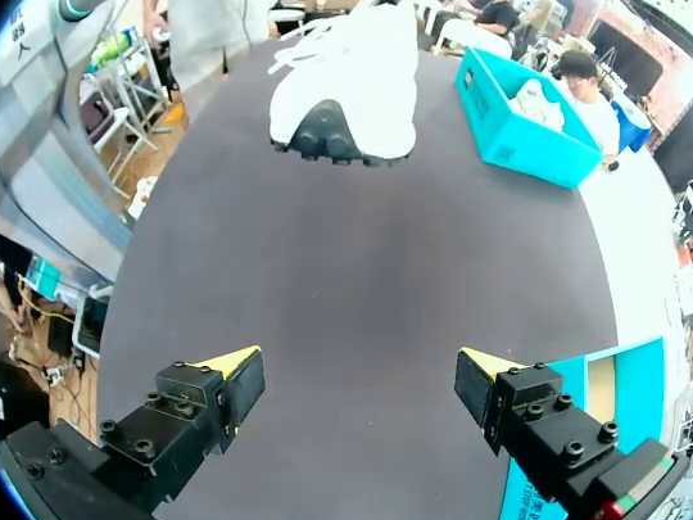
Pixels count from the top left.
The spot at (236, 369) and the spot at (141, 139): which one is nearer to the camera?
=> the spot at (236, 369)
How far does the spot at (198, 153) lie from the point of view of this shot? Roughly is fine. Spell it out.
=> forty-five centimetres
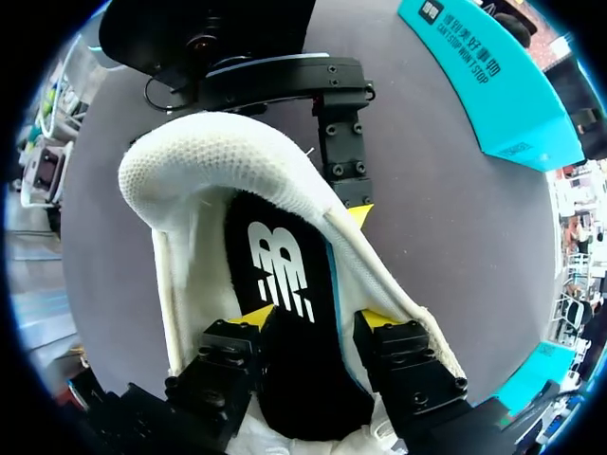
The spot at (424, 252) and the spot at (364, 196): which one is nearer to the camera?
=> the spot at (364, 196)
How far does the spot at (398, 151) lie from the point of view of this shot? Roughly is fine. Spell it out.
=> sixteen centimetres
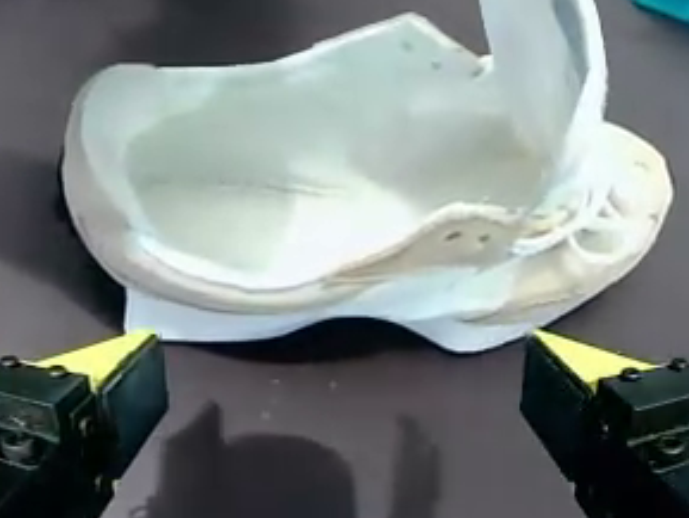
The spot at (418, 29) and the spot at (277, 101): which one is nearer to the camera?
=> the spot at (418, 29)
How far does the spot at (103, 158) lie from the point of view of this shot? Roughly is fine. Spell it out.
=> twelve centimetres
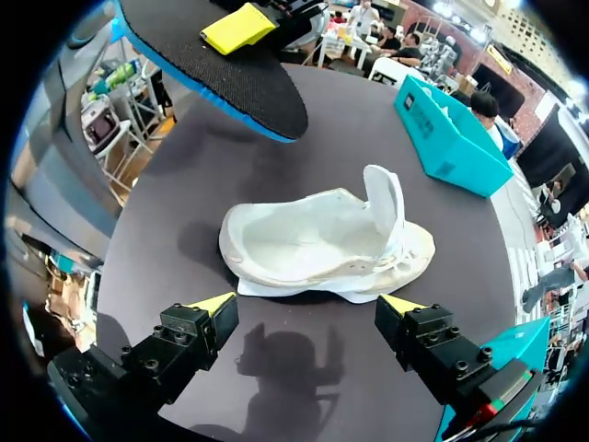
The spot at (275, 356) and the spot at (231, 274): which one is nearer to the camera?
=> the spot at (275, 356)
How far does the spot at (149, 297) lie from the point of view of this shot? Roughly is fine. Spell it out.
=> twenty centimetres
